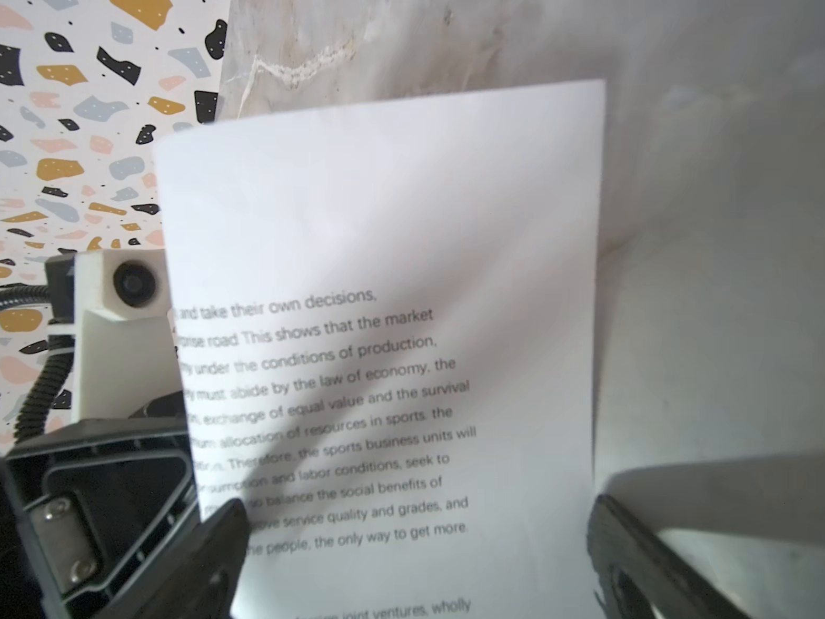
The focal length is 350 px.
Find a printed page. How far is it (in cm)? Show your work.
Position in the image: (414, 503)
Edge pixels: (180, 365), (592, 355)
Apparent span = √((592 - 180)² + (365 - 355)²) = 412 px
True span ≈ 11.2 cm
Distance from the camera = focal length × true span / apparent span = 350 × 11.2 / 412 = 9.5 cm
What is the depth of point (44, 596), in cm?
11.2
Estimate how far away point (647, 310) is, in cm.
8.2
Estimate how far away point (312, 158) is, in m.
0.081
